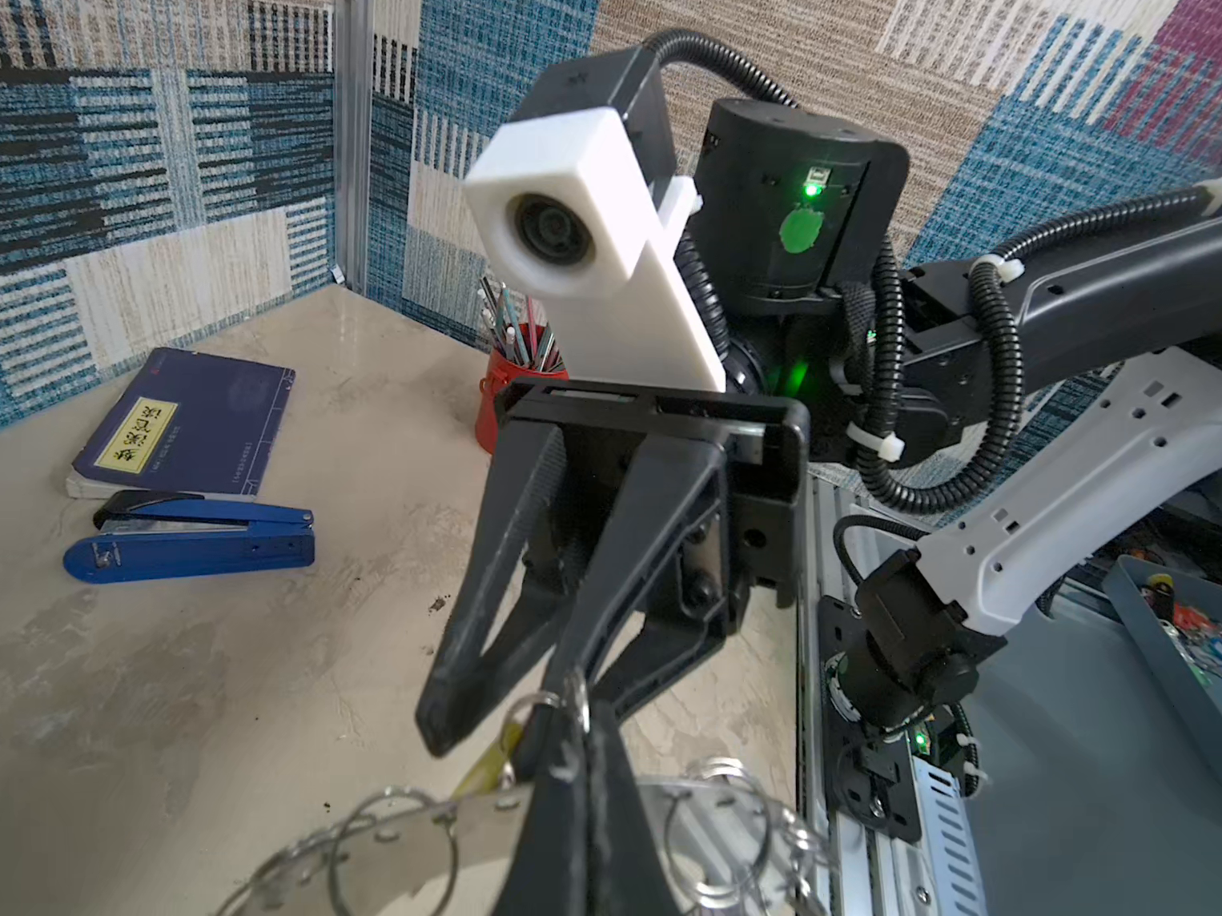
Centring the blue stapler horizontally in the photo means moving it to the right.
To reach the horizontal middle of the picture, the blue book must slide right.
